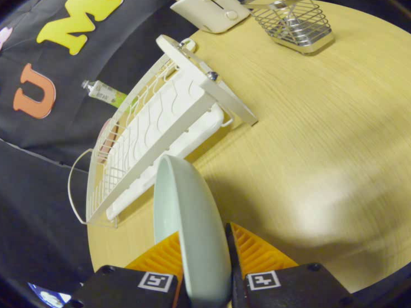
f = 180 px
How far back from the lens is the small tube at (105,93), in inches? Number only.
18.4
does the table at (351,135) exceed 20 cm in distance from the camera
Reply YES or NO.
NO.
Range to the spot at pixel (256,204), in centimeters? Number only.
15.5
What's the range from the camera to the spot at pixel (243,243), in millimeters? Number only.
103
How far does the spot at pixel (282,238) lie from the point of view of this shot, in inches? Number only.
4.8
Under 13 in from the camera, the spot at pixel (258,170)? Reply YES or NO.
YES.
